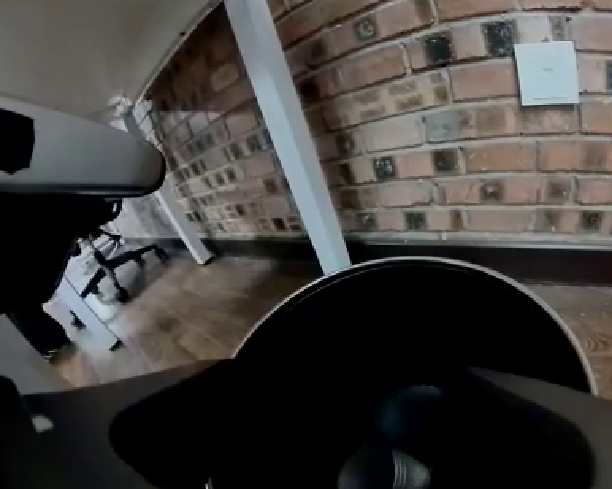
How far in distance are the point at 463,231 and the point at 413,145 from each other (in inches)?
7.23

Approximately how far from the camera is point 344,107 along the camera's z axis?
389mm

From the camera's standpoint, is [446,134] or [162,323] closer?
[446,134]

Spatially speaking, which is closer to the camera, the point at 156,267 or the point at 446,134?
the point at 446,134

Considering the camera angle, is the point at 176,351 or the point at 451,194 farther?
the point at 176,351

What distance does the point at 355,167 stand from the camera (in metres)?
0.445

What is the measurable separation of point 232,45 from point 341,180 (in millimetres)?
385

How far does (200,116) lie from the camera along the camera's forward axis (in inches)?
24.16

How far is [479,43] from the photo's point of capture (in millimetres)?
215

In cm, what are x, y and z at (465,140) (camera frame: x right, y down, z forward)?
(24.0, -16.4, 30.2)

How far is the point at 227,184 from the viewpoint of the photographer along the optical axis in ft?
2.348

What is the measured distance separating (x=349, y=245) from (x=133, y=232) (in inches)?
75.46

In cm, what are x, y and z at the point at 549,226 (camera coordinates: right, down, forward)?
(39.9, -3.4, 27.5)

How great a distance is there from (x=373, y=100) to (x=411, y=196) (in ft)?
0.597

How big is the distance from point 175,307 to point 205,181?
441mm

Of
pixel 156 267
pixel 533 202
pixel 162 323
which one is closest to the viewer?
pixel 533 202

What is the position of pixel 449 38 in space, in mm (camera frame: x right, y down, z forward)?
(187, -291, 235)

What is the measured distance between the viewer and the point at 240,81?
0.479 m

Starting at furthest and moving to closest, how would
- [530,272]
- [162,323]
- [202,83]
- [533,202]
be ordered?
[162,323] > [202,83] > [530,272] > [533,202]

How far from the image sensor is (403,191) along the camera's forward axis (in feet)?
1.358

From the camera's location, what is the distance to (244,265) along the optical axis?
83.3 centimetres

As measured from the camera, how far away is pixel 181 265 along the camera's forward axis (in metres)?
1.068

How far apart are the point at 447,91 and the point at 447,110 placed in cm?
2.9
